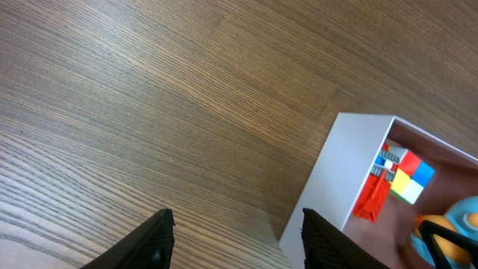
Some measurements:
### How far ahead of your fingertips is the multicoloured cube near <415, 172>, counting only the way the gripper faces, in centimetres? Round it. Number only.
16

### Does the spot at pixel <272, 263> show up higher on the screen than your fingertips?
no

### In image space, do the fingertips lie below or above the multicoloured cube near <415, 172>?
below

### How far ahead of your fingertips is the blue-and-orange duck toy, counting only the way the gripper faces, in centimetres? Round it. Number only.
13

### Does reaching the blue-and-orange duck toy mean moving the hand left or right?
right

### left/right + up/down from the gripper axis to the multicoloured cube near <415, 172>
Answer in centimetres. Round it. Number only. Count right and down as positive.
(21, 9)

